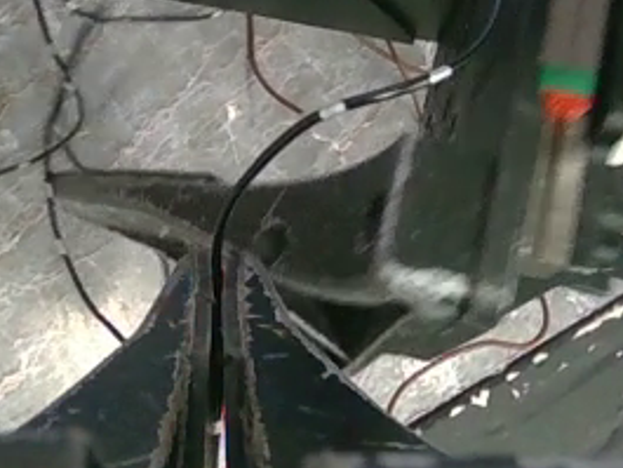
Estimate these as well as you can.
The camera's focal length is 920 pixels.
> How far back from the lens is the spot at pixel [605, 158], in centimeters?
Estimated at 14.8 cm.
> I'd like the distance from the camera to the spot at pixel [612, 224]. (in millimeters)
154 mm, roughly.
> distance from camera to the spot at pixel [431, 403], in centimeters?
Maybe 33.7 cm.
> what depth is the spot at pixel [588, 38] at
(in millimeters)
I'd estimate 145 mm.
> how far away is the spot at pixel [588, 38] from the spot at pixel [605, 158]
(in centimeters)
Roughly 1.9 cm in a straight line.
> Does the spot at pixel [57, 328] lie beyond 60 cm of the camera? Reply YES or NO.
NO
